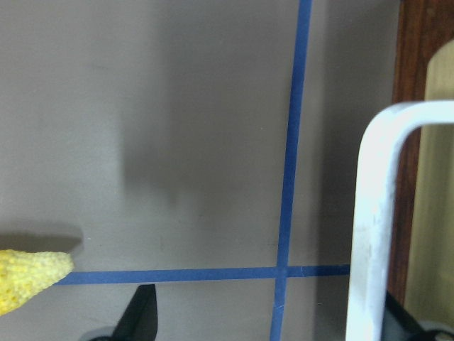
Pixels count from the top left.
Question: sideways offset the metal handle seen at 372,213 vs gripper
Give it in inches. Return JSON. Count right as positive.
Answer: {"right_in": 2.2}

